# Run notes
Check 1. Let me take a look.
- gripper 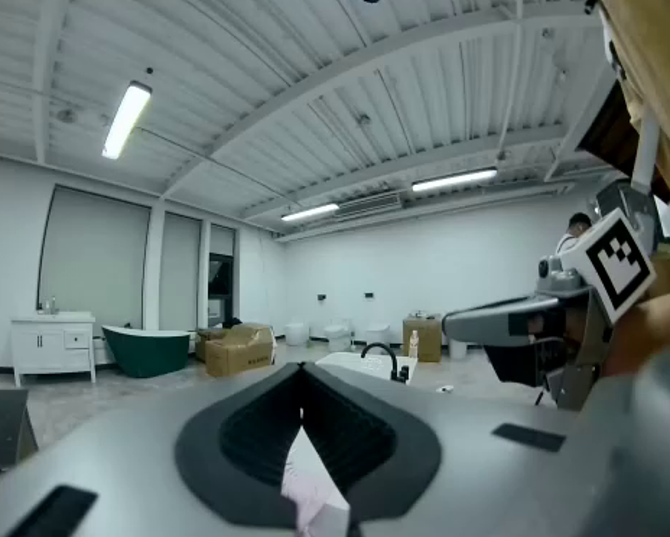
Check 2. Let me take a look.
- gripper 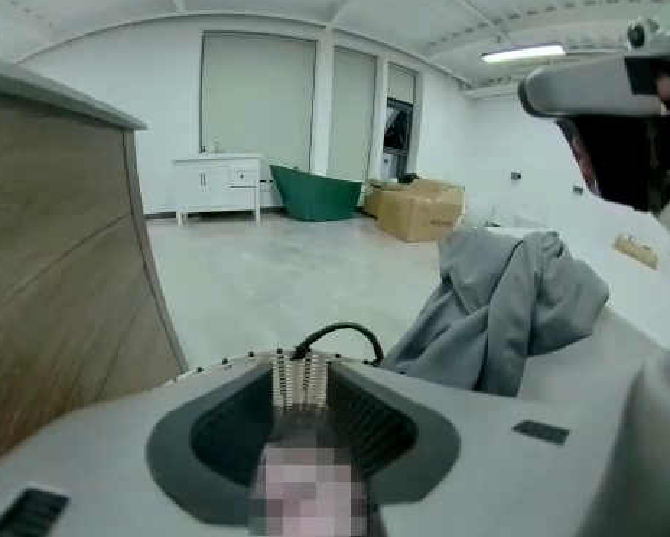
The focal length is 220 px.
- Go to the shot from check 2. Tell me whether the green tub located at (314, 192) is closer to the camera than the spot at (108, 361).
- No.
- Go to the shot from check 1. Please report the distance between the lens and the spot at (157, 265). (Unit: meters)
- It's 2.78 meters away.
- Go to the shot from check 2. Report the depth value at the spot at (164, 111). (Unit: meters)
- That's 1.79 meters.
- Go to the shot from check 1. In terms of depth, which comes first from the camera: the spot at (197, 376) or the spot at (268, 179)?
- The spot at (197, 376) is nearer.
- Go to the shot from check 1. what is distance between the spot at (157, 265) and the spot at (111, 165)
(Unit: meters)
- I'd say 1.68 meters.
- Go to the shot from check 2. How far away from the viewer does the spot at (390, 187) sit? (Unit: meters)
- I'd say 2.79 meters.
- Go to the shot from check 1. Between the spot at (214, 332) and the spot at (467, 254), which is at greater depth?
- the spot at (467, 254)
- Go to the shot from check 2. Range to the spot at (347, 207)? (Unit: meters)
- Roughly 2.86 meters from the viewpoint.
